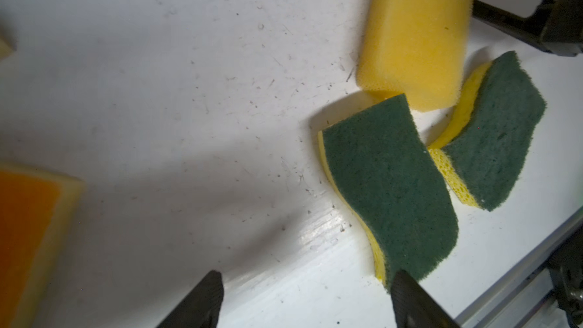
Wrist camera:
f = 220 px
Question: During a left-to-right gripper sweep in the camera's view, is the yellow sponge @ (421, 8) reached after or before the gripper's present spot?
A. after
B. before
Answer: A

Question: Calling sorted(objects, key=lambda o: o.y) on pixel coordinates with y pointing down, which is first, the green-topped sponge @ (384, 175) or the yellow sponge @ (421, 8)?
A. the yellow sponge
B. the green-topped sponge
Answer: A

Question: With a dark bar growing down from the image's top, would the yellow sponge @ (421, 8) stay uncovered longer than the green-topped sponge @ (384, 175)?
A. yes
B. no
Answer: B

